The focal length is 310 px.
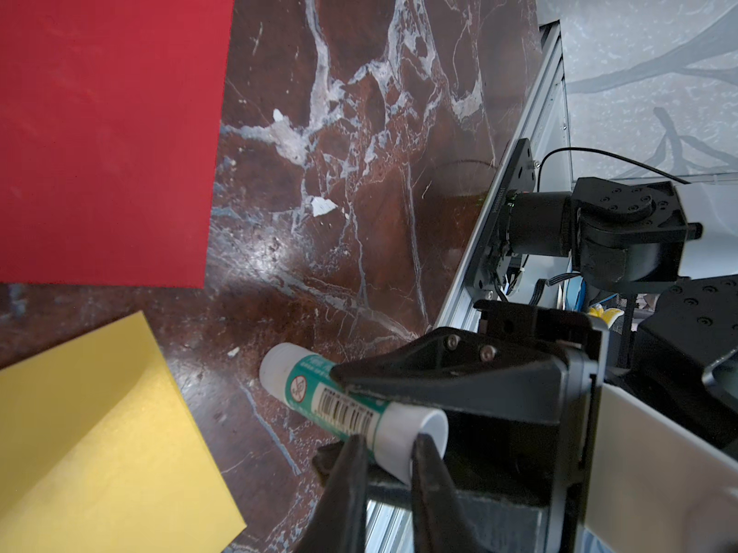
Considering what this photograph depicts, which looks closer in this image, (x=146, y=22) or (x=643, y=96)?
(x=146, y=22)

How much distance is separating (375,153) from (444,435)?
0.150 m

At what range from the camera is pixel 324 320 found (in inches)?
6.89

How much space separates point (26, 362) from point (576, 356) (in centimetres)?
17.4

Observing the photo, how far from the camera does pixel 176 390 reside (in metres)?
0.122

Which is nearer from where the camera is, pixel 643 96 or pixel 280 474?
pixel 280 474

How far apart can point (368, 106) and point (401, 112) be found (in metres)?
0.033

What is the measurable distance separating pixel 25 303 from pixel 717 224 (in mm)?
367

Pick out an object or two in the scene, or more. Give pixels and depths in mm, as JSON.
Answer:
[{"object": "glue stick", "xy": [299, 386], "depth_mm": 129}]

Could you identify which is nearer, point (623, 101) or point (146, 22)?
point (146, 22)

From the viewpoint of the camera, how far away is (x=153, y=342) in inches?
4.54

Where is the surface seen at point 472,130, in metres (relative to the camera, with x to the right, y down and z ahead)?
(0.095, -0.125, 0.278)

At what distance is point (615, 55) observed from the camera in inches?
16.91

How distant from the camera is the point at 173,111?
11.1 centimetres

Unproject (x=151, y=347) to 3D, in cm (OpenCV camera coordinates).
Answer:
(-7.6, 2.3, 11.5)

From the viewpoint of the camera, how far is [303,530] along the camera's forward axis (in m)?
0.181

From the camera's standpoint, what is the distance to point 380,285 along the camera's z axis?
0.681 feet

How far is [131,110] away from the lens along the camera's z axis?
0.103 meters
